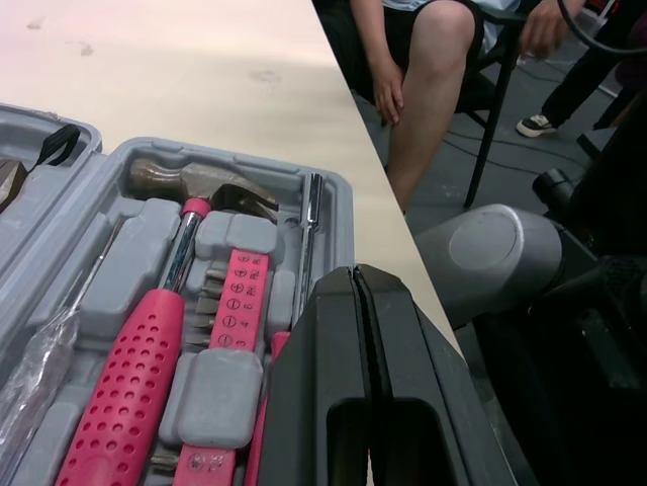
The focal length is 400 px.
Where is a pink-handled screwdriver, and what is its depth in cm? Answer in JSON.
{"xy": [119, 420], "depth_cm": 11.3}
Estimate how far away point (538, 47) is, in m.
0.81
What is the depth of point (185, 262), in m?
0.16
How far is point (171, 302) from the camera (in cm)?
14.1
